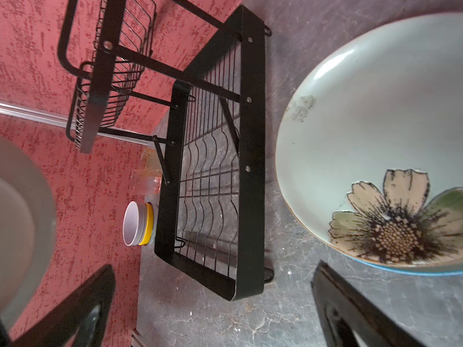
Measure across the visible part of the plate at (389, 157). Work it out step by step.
Physical size ~ 19.4 cm
Edge pixels: (389, 24), (389, 268)
Apparent size = 268 - 24 = 244 px
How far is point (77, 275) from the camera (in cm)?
70.4
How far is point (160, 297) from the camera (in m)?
0.577
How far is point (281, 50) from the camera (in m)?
0.330
